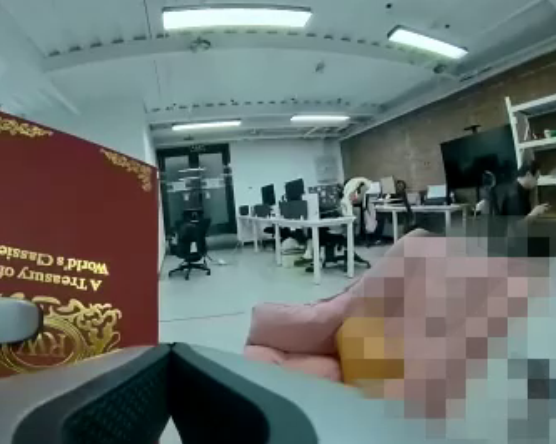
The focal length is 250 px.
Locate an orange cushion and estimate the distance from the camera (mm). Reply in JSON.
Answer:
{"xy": [369, 353], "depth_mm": 696}

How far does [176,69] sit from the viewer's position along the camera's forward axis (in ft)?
8.986

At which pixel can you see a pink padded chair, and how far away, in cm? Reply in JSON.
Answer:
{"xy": [293, 331], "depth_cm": 90.9}

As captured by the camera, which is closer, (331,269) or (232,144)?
(331,269)

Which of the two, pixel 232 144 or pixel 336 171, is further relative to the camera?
pixel 336 171

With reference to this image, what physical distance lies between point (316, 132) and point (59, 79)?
5.042 m

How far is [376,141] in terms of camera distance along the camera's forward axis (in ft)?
18.900

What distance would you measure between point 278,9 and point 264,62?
1560 millimetres

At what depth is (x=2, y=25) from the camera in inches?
35.69

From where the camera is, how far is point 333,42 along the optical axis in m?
2.802

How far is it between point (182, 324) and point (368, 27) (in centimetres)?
372.9

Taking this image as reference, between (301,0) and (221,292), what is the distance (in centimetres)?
315.3

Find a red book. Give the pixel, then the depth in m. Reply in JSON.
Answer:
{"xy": [50, 216], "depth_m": 0.124}

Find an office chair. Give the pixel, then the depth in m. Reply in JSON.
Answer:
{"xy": [191, 246], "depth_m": 3.384}

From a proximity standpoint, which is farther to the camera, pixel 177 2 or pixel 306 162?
pixel 306 162

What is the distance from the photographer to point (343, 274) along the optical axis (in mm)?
3426

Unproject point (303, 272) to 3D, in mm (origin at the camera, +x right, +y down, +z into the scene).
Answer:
(360, 696, 3596)

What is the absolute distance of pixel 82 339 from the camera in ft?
0.380

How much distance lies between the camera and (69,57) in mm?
1695

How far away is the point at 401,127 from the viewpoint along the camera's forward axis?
16.802ft

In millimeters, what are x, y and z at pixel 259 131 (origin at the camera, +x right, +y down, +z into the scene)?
(-314, -1912, 5235)
